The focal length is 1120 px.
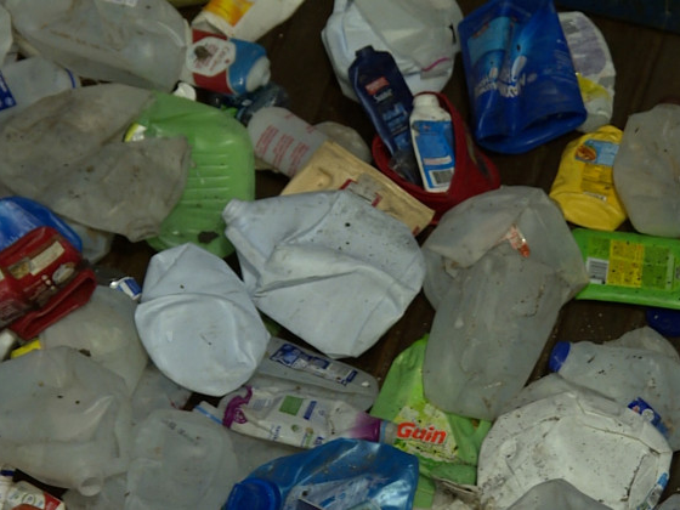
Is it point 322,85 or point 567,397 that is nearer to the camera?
point 567,397

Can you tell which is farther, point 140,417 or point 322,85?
point 322,85

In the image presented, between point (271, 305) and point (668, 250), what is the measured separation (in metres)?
0.79

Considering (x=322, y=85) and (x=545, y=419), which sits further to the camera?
(x=322, y=85)

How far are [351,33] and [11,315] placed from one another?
0.92 meters

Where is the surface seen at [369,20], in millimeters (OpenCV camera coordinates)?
(62, -494, 2346)

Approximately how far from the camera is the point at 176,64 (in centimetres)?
231

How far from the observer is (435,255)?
2164 millimetres

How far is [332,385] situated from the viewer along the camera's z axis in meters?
2.08

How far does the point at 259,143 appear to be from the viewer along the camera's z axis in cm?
225

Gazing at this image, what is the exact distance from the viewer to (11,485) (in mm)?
1973

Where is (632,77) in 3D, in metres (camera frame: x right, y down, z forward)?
(0.63, -0.39, 2.43)

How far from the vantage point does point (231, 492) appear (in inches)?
73.5

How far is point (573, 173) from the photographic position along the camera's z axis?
7.49ft

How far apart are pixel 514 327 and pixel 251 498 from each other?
0.59 metres

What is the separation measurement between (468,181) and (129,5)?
2.58ft

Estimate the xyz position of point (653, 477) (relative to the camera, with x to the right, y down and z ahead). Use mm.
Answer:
(556, 395, 1983)

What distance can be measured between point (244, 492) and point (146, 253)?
0.63m

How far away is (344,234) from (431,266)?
19cm

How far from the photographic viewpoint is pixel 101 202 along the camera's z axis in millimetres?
2090

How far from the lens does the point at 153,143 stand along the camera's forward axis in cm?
216
